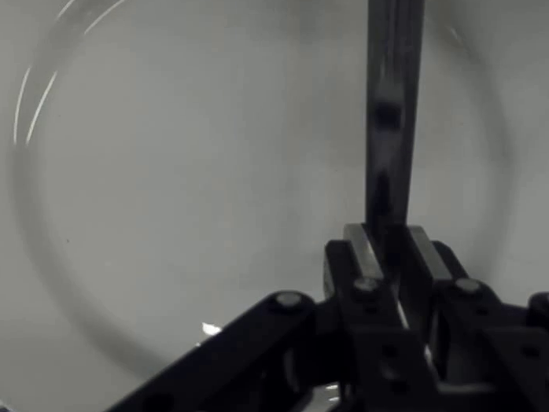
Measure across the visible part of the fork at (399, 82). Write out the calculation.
Real size ≈ 1.4 cm
Edge pixels: (367, 81), (418, 83)
Apparent size = √((418 − 367)² + (83 − 81)²) = 51 px
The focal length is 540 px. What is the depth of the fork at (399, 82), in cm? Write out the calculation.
Distance from the camera = focal length × real size / apparent size = 540 × 1.4 / 51 = 14.8 cm
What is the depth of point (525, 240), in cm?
19.2
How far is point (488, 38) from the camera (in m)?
0.172
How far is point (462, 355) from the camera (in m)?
0.113
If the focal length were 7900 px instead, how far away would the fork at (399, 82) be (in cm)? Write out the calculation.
Distance from the camera = focal length × real size / apparent size = 7900 × 1.4 / 51 = 216.9 cm
